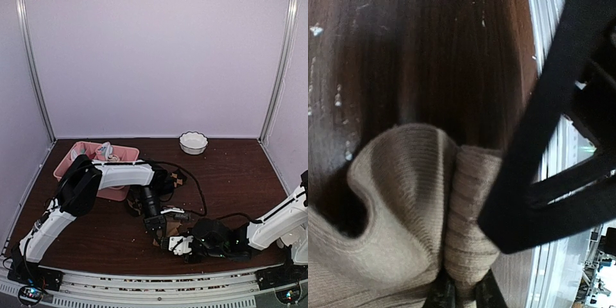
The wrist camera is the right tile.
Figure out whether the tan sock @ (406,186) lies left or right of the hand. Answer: left
